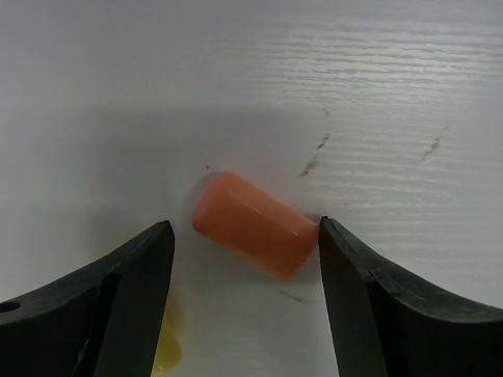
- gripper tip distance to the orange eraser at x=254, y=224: 0.01 meters.
